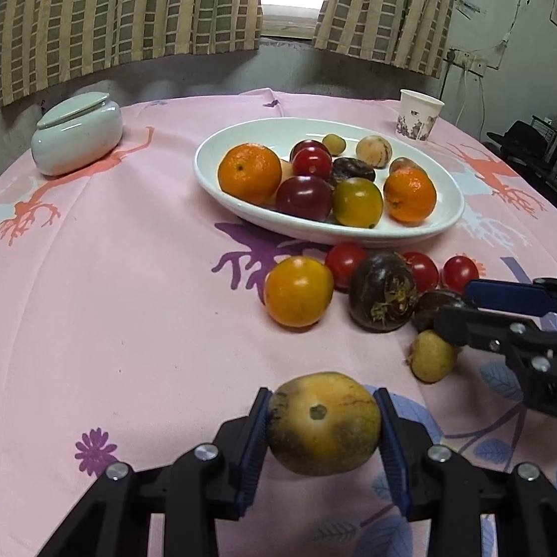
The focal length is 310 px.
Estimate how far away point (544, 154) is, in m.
0.95
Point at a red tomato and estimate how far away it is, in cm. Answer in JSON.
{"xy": [342, 260], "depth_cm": 18.3}
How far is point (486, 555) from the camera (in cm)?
10.3
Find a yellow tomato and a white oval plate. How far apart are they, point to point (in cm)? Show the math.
Yellow tomato: at (297, 289), depth ≈ 15.5 cm
White oval plate: at (278, 133), depth ≈ 31.5 cm
Gap in the image plane ≈ 20.7 cm
Depth gap = 31.5 - 15.5 = 16.0 cm
Distance = √(gap in the image plane² + depth gap²) = √(20.7² + 16.0²) = 26.2 cm
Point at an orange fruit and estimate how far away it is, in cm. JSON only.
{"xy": [251, 172], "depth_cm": 18.2}
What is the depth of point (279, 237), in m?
0.21
